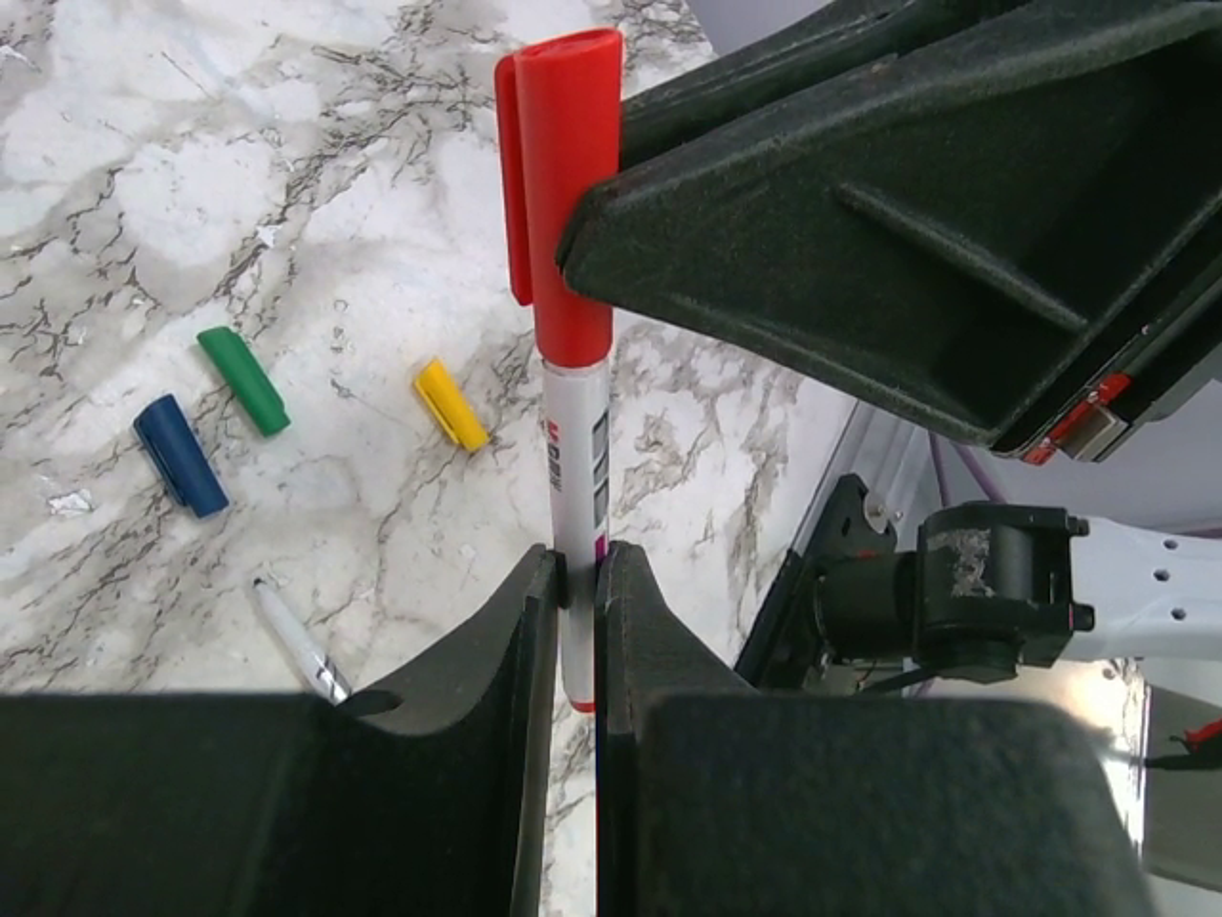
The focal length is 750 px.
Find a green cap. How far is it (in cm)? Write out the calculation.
Position in the image: (222, 344)
Opposite edges: (213, 329), (280, 428)
Size in the image = sqrt((280 - 213)**2 + (428 - 329)**2) = 120 px
True size ~ 4.1 cm
Distance = focal length * true size / size in the image = 750 * 4.1 / 120 = 25.6 cm
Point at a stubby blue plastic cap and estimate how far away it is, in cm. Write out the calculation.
Position in the image: (163, 428)
Opposite edges: (150, 405), (208, 514)
Size in the image = sqrt((208 - 150)**2 + (514 - 405)**2) = 123 px
True size ~ 4.0 cm
Distance = focal length * true size / size in the image = 750 * 4.0 / 123 = 24.4 cm
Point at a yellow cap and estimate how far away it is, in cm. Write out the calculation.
Position in the image: (443, 396)
Opposite edges: (424, 370), (478, 448)
Size in the image = sqrt((478 - 424)**2 + (448 - 370)**2) = 95 px
True size ~ 4.0 cm
Distance = focal length * true size / size in the image = 750 * 4.0 / 95 = 31.6 cm
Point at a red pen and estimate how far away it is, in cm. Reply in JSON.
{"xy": [558, 86], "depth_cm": 7.8}
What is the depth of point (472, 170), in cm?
36.3
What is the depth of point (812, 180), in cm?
9.3
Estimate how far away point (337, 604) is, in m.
0.28
